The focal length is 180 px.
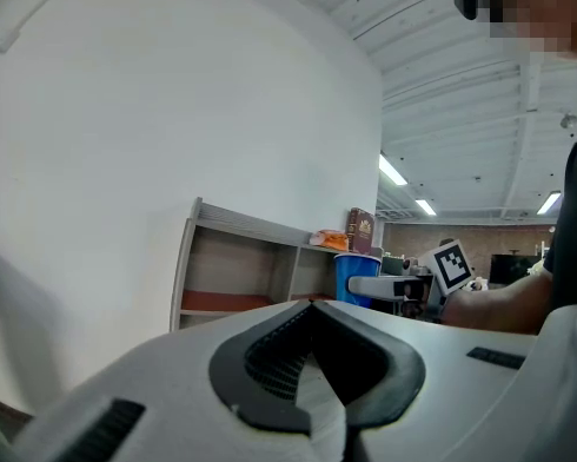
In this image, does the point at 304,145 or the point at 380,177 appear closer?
the point at 304,145

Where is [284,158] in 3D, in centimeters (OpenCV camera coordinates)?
(-1.9, -27.9, 65.2)

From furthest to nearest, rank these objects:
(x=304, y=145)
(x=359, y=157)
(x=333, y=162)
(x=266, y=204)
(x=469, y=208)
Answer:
(x=469, y=208), (x=359, y=157), (x=333, y=162), (x=304, y=145), (x=266, y=204)

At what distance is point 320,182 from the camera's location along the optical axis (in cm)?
76.3

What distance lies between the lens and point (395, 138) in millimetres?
1994

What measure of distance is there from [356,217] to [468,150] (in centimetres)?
252.6

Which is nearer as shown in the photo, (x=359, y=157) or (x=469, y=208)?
(x=359, y=157)

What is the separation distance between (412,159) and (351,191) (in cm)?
240.6

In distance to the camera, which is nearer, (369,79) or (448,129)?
(369,79)

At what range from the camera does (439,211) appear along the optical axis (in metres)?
4.085

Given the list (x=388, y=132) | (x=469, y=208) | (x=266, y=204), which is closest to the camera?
(x=266, y=204)

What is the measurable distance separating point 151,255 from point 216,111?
48.1 centimetres

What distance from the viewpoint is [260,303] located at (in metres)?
0.558

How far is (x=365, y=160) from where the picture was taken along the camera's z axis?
3.175ft

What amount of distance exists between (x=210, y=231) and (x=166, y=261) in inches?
5.97

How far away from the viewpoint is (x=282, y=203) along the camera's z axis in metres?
0.658

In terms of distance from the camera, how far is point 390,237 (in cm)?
543.4

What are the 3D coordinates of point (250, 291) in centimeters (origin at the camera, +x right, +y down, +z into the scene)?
(-13.4, 21.2, 61.0)

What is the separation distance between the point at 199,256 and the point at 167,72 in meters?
0.596

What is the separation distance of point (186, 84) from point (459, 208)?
5.667 metres

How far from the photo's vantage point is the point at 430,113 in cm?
136.3

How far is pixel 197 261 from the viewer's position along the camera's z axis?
512 millimetres

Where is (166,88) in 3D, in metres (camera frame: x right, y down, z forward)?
(-0.391, -0.422, 0.398)
